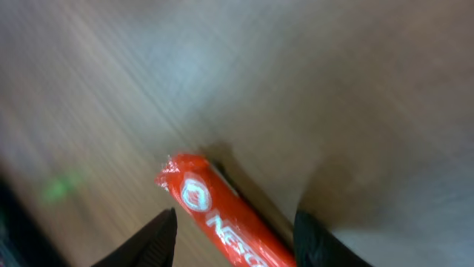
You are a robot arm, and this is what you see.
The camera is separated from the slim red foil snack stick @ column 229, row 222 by 4 in.
